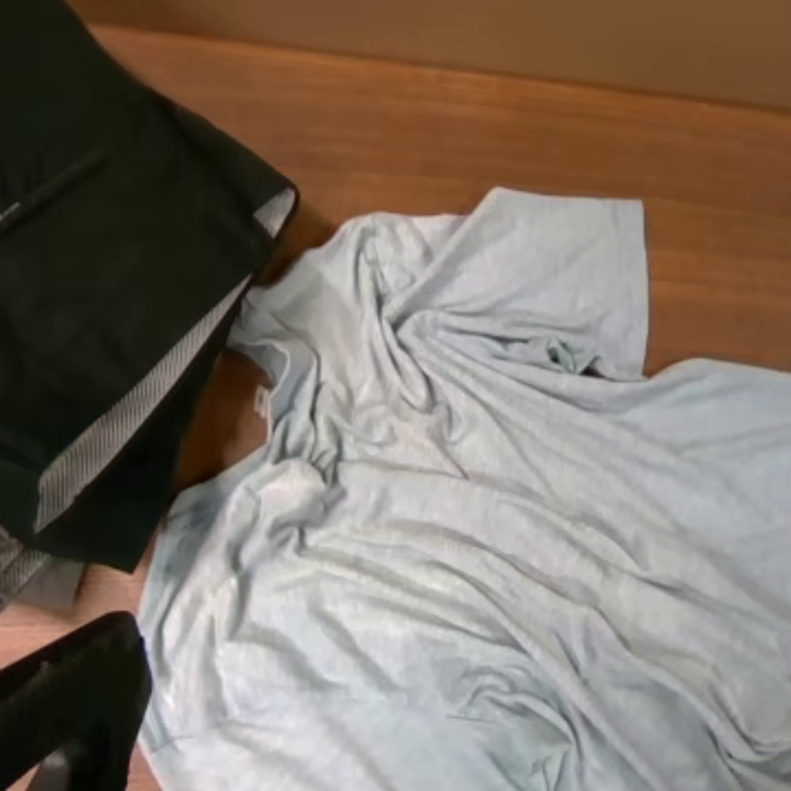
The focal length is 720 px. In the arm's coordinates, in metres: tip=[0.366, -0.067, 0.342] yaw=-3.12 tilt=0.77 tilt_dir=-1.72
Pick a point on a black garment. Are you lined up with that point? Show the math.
Black garment: pixel (29, 231)
Going straight down, the gripper lands at: (396, 625)
Offset right in the picture ≈ -0.191 m
Offset up in the picture ≈ 0.179 m
Picture right, in the arm's axes = (cos(yaw), sin(yaw)) = (cos(-3.12), sin(-3.12)) = (-1.000, -0.022)
Picture up, in the arm's axes = (-sin(yaw), cos(yaw)) = (0.022, -1.000)
Move = offset right × picture right + offset up × picture up = -0.191 × (-1.000, -0.022) + 0.179 × (0.022, -1.000) = (0.195, -0.175) m
Target = tip + move = (0.366, -0.067) + (0.195, -0.175) = (0.561, -0.242) m
Length of the move = √(0.195² + (-0.175)²) = 0.262 m
Lined up (within 0.02 m)? 0.262 ≥ 0.02, so no
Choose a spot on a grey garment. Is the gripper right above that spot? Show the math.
Grey garment: pixel (524, 574)
Going straight down, the gripper lands at: (396, 625)
Offset right in the picture ≈ 0.078 m
Offset up in the picture ≈ 0.031 m
Picture right, in the arm's axes = (cos(yaw), sin(yaw)) = (cos(-3.12), sin(-3.12)) = (-1.000, -0.022)
Picture up, in the arm's axes = (-sin(yaw), cos(yaw)) = (0.022, -1.000)
Move = offset right × picture right + offset up × picture up = 0.078 × (-1.000, -0.022) + 0.031 × (0.022, -1.000) = (-0.077, -0.033) m
Target = tip + move = (0.366, -0.067) + (-0.077, -0.033) = (0.289, -0.100) m
Length of the move = √((-0.077)² + (-0.033)²) = 0.084 m
Lined up (within 0.02 m)? 0.084 ≥ 0.02, so no
